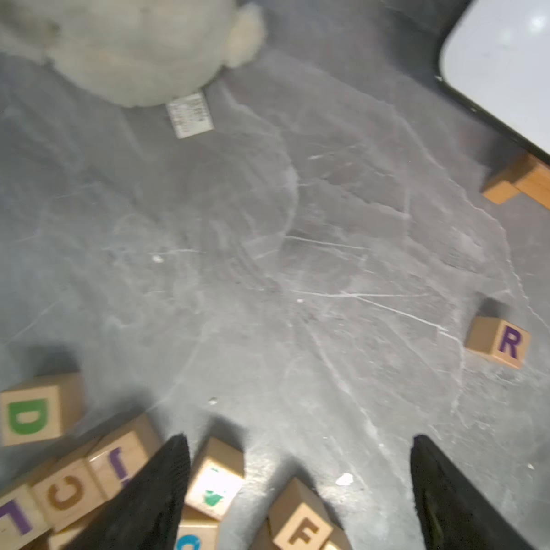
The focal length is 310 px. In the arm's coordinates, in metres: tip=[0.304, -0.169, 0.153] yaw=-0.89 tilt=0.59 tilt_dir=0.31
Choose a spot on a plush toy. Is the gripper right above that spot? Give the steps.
Plush toy: at (140, 52)
Spot straight below the gripper: (262, 363)
Offset right in the image ~ -0.074 m
Offset up in the image ~ 0.171 m
Image right, in the arm's axes = (cos(yaw), sin(yaw)) = (cos(-0.89), sin(-0.89)) = (0.629, -0.777)
Image up, in the arm's axes = (-sin(yaw), cos(yaw)) = (0.777, 0.629)
Move = offset right * image right + offset up * image up = -0.074 * (0.629, -0.777) + 0.171 * (0.777, 0.629) = (0.086, 0.165) m
Target = tip + move = (0.304, -0.169) + (0.086, 0.165) = (0.390, -0.004) m
Distance to move = sqrt(0.086**2 + 0.165**2) = 0.186 m
Lined up (within 0.02 m)? 0.186 >= 0.02, so no
